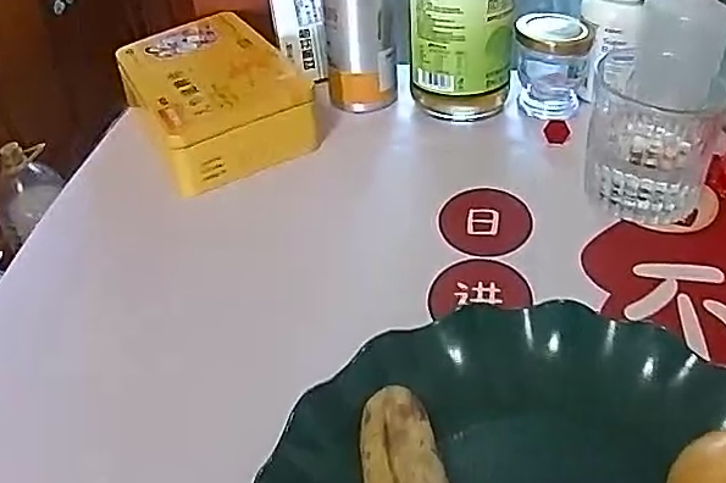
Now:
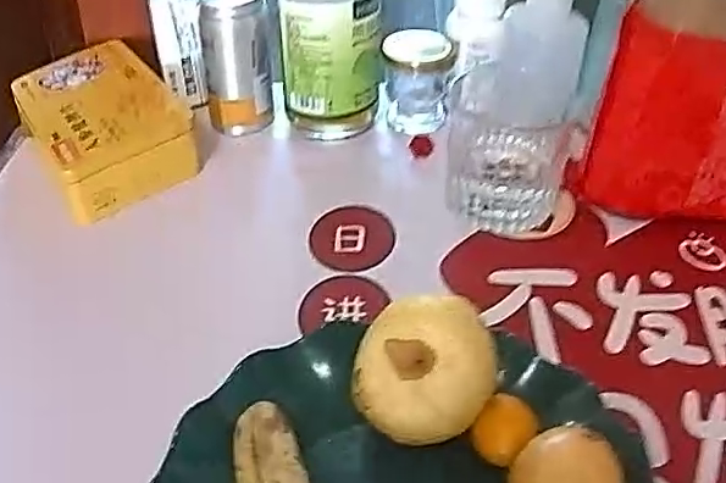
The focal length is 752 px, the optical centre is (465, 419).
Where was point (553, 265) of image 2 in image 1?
[699, 261]
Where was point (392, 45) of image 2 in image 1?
[526, 25]
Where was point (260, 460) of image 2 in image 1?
[393, 448]
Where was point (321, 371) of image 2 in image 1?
[456, 357]
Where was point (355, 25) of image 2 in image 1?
out of view
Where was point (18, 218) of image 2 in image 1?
[119, 186]
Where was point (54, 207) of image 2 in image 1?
[158, 176]
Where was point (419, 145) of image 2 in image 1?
[553, 131]
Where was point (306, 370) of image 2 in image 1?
[441, 355]
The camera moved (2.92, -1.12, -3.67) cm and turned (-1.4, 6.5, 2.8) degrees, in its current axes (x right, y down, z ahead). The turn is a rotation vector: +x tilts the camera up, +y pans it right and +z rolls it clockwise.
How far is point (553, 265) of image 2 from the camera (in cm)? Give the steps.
Same point in image 1: (699, 261)
Lens distortion: too large to triangulate
Estimated depth ~ 47.5 cm
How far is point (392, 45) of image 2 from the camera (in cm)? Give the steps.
Same point in image 1: (526, 25)
Lens distortion: too large to triangulate
Estimated depth ~ 50.6 cm
